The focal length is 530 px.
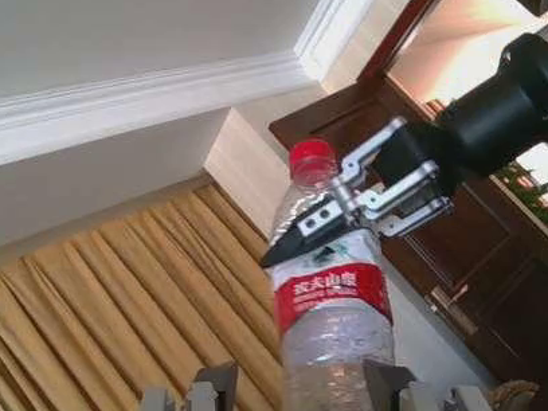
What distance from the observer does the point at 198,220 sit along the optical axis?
320.8 centimetres

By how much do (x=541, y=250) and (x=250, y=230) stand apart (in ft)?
5.321

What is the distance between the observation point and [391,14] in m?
2.812

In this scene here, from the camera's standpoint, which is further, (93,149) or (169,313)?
(169,313)

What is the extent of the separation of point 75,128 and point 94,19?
399 mm

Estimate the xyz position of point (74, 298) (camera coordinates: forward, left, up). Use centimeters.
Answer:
(253.4, 96.8, -45.4)

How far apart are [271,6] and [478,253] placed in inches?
60.56

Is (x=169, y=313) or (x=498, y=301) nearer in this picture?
(x=498, y=301)

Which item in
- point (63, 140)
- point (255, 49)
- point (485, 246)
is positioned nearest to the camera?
point (63, 140)

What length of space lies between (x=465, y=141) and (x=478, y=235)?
227.5 centimetres

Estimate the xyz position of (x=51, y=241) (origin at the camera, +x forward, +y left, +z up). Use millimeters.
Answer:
(2628, 1107, -179)

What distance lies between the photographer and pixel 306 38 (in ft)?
10.208

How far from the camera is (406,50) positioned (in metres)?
2.917

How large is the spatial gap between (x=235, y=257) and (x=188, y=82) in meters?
1.068

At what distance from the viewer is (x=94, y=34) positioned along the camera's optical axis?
2031 millimetres

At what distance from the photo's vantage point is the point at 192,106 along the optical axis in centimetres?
246.1

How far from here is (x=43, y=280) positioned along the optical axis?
8.310 feet

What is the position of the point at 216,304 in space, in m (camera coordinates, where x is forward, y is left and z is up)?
(2.861, 0.313, -0.541)

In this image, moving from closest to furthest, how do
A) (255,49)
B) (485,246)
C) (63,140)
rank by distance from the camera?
(63,140), (485,246), (255,49)

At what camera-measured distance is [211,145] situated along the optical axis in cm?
280.2

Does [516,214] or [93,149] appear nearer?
[93,149]

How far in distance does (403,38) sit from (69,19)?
5.450 ft

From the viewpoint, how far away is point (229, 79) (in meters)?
2.724
